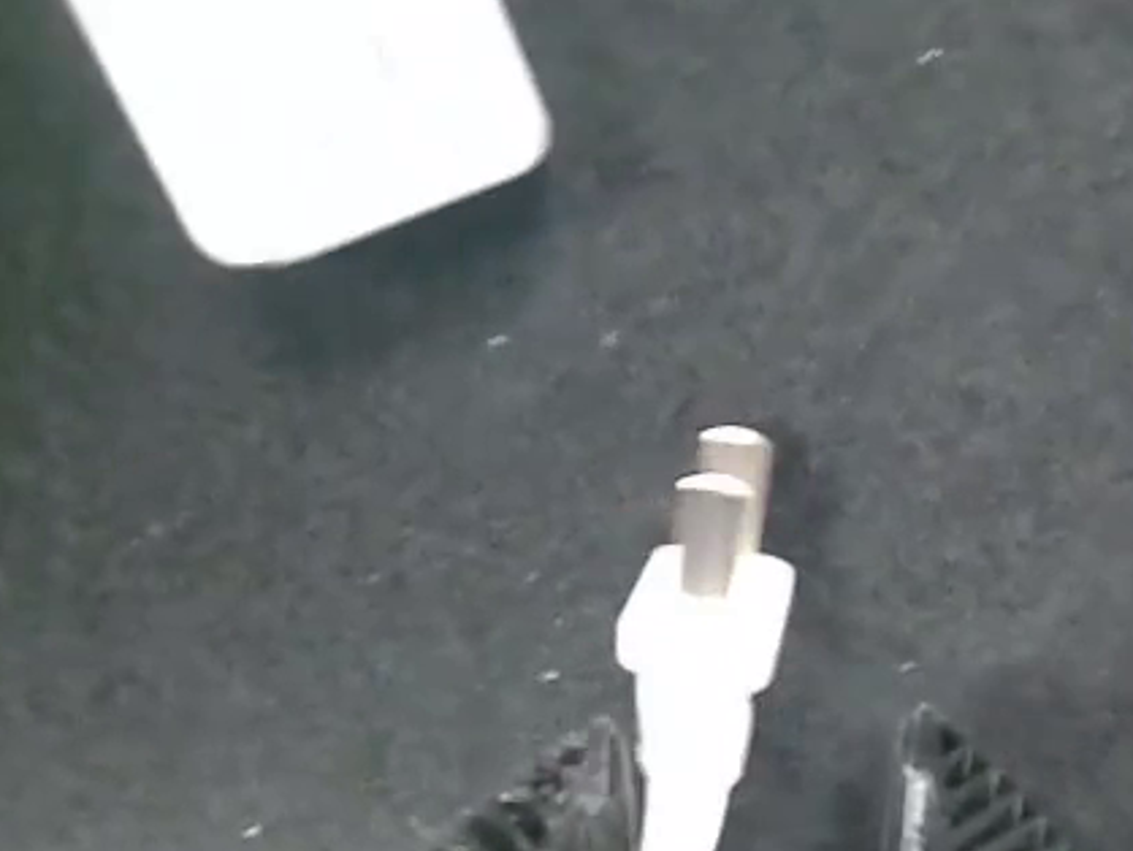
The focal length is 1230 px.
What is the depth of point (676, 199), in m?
0.121
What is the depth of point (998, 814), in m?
0.111
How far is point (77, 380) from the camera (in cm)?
12.3
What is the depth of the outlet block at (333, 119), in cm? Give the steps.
Real span ≈ 3.8 cm
Edge pixels: (126, 119), (548, 119)
Span in pixels = 548 - 126 = 422 px
Distance = focal length · real span / span in pixels = 1230 · 3.8 / 422 = 11.1 cm
